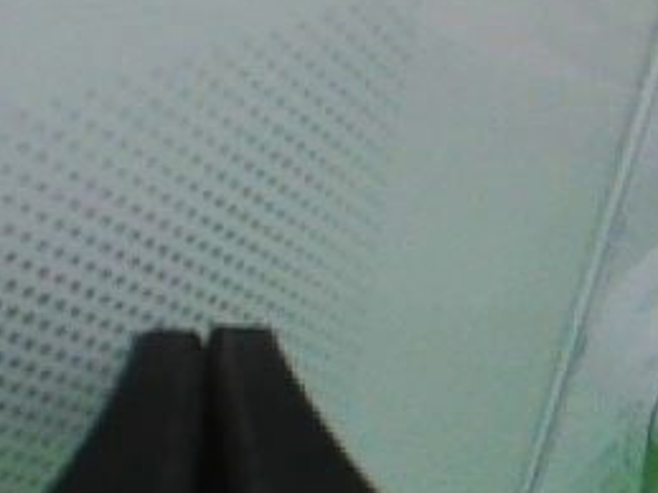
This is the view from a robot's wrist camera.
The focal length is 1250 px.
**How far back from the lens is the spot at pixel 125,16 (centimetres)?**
11.9 cm

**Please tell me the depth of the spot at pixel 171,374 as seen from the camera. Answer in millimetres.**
106 mm

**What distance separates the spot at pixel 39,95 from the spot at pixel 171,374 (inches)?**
1.2 in

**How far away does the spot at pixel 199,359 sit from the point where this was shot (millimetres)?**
110 mm

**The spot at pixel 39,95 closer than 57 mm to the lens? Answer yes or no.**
no

